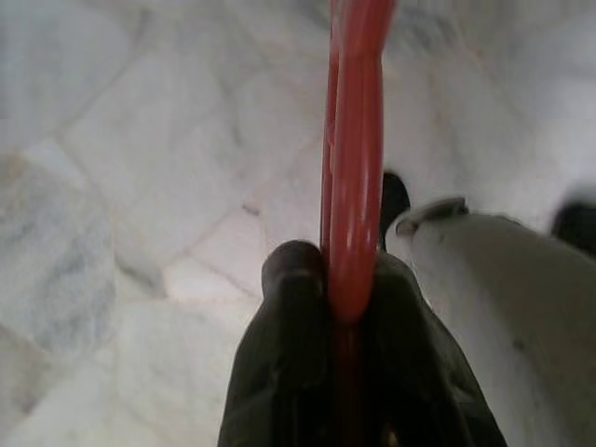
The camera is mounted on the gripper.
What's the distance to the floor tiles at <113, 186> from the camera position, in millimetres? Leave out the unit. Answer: 681
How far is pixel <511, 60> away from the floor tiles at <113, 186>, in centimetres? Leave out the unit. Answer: 69.0
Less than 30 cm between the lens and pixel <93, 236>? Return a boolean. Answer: false
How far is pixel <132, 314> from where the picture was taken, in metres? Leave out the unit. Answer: 0.709
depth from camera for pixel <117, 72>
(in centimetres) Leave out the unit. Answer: 65.4
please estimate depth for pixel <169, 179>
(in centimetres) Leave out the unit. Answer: 66.4
